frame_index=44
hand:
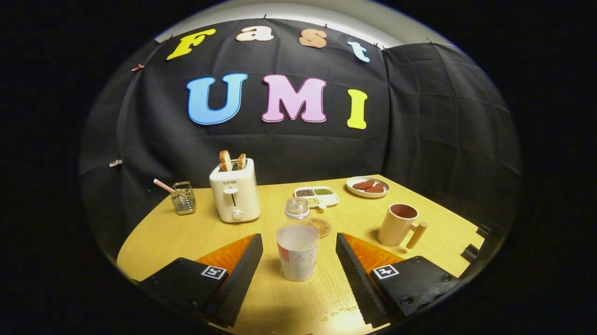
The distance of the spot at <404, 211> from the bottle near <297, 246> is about 30.1 cm.
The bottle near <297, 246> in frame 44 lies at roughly 17.6 cm from the camera.
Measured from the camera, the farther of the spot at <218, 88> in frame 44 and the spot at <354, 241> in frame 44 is the spot at <218, 88> in frame 44.
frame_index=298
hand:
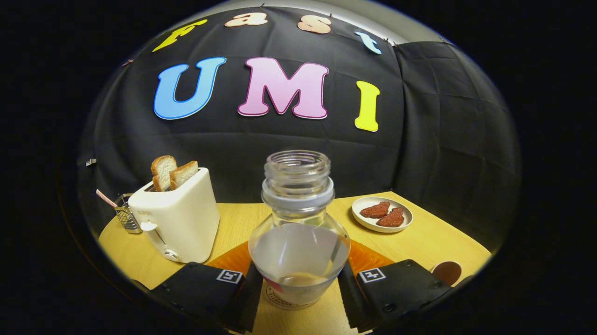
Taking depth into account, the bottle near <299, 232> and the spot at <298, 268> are 2.7 cm apart.
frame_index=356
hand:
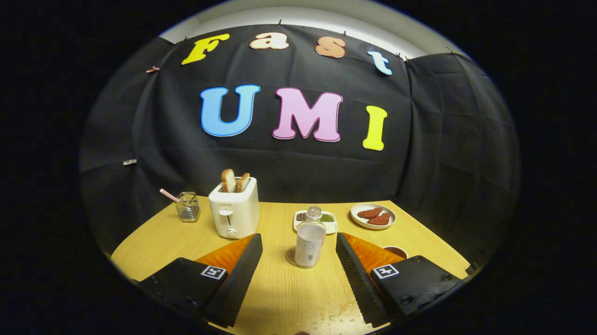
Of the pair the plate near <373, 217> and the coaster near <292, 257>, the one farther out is the plate.
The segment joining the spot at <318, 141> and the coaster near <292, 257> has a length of 62.4 cm.
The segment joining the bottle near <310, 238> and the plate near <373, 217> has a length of 39.9 cm.
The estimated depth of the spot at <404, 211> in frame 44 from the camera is 31.7 cm.
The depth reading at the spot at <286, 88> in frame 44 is 68.8 cm.
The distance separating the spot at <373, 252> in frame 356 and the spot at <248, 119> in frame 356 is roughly 76.9 cm.
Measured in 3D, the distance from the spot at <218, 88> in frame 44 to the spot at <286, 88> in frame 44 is 36.3 cm.
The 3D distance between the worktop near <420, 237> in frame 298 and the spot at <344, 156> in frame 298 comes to 50.0 cm.
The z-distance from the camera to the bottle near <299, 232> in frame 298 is 8.1 cm.
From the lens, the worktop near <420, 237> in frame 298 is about 28.6 cm away.
